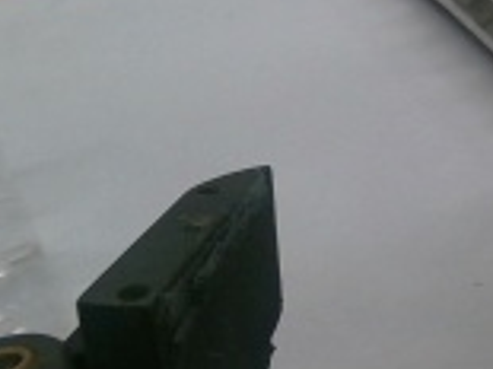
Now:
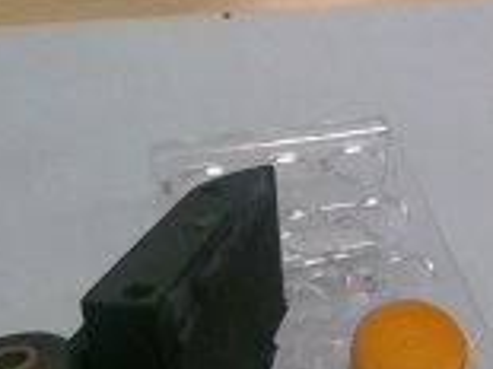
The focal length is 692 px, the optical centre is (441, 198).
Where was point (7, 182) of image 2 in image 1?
out of view
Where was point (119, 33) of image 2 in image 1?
out of view
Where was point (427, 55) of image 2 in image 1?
[129, 26]
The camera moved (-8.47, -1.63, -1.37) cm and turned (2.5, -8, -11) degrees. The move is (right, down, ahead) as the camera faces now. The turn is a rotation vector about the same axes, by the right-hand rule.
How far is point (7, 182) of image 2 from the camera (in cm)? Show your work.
In image 1: out of view, so can't triangulate
Estimated depth ≈ 28.6 cm
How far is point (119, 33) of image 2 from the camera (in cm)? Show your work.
In image 1: out of view, so can't triangulate
Estimated depth ≈ 36.6 cm
